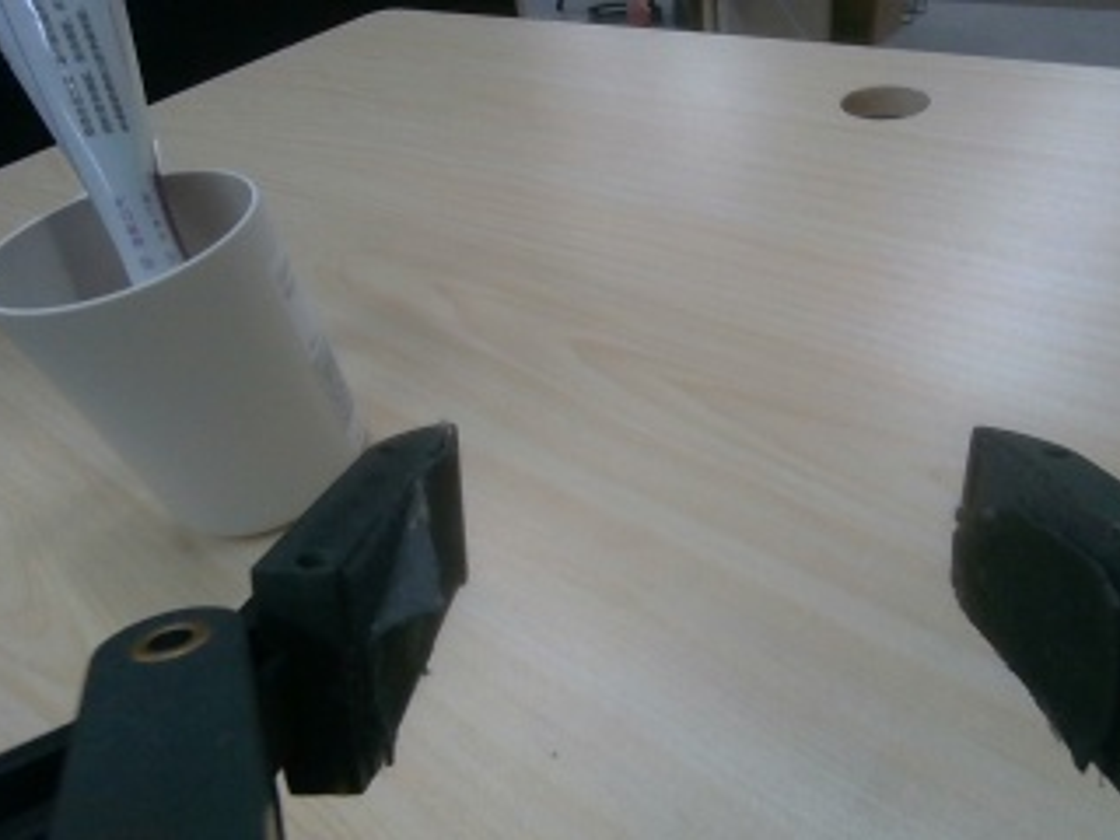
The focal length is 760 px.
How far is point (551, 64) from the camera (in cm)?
55.2
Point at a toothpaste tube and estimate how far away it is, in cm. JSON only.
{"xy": [64, 43], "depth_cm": 19.6}
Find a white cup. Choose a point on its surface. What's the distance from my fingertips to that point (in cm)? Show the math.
Where the fingertips would meet: pixel (699, 463), depth ≈ 11.2 cm
White cup: pixel (190, 358), depth ≈ 20.7 cm
Forward = object depth - fingertip depth = 20.7 - 11.2 = 9.5 cm
Right of the fingertips ≈ -13.1 cm
Down from the fingertips ≈ -2.3 cm
Straight-line distance = sqrt(forward^2 + right^2 + down^2) = sqrt(9.5^2 + (-13.1)^2 + (-2.3)^2) = 16.3 cm
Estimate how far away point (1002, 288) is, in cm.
30.1
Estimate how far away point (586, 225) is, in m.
0.377
